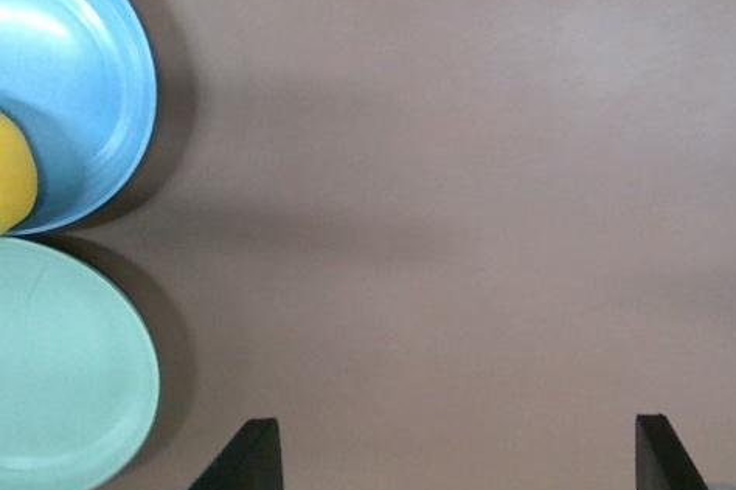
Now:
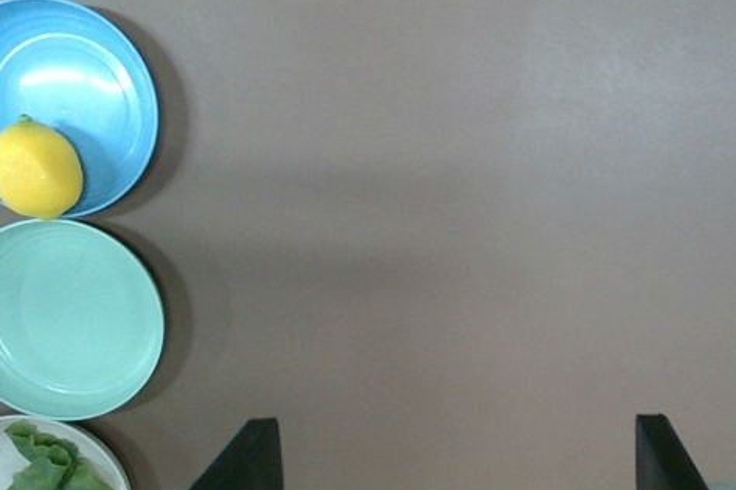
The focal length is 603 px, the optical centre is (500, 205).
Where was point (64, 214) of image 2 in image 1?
[11, 231]
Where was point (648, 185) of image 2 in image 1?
out of view
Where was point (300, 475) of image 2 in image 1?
out of view
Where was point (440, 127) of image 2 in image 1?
[544, 126]
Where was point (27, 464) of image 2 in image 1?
out of view
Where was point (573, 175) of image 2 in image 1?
[702, 194]
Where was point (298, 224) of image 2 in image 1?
[348, 244]
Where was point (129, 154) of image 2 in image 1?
[109, 144]
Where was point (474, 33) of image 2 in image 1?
[599, 4]
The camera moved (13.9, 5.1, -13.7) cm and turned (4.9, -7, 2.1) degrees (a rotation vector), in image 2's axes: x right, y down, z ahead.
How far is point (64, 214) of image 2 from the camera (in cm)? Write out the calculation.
Same point in image 1: (11, 231)
Lens distortion: small
With the camera's turn undone = (11, 231) rotated by (-4.9, 7, -2.1) degrees = (121, 294)
Disparity in y = 294 - 214 = 80 px
Pixels from centre = 294 - 205 = 89 px
Depth = (focal length × move down - pixels from centre × move ahead) / disparity = (603 × 5.1 - 89 × (-13.7)) / 80 = (3075.3 - (-1219.3)) / 80 = 4294.6 / 80 = 53.7 cm
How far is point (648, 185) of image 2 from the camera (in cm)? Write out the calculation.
Same point in image 1: out of view, so can't triangulate
Estimated depth ≈ 57.1 cm
